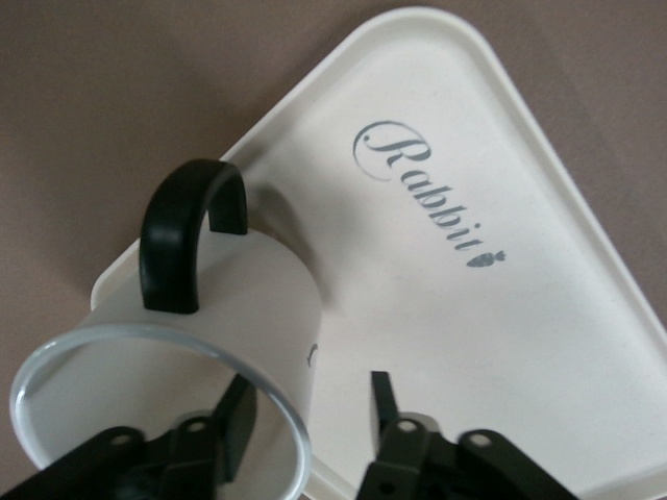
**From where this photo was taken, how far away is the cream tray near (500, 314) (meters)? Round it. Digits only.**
0.20

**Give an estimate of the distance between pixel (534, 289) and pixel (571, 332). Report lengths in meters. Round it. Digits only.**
0.04

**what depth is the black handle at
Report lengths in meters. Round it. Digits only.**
0.11

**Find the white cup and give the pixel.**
(251, 302)

